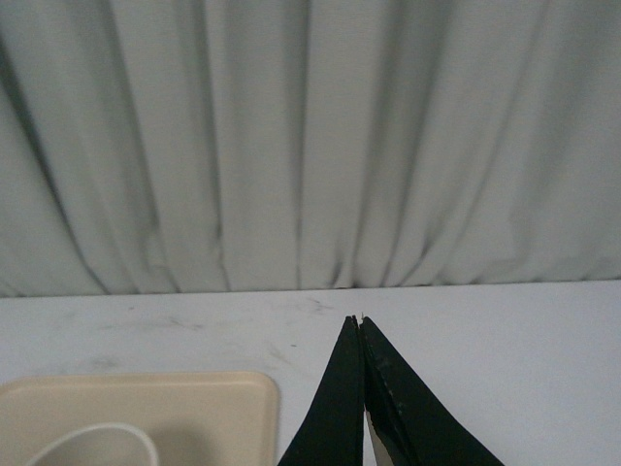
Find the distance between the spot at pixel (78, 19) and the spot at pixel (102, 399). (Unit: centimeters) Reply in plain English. Somewhere around 37 cm.
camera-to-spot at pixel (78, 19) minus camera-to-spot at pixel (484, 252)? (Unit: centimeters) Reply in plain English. Something like -18 cm.
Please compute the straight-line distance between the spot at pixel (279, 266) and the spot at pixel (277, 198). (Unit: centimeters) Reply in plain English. Roughly 11 cm.
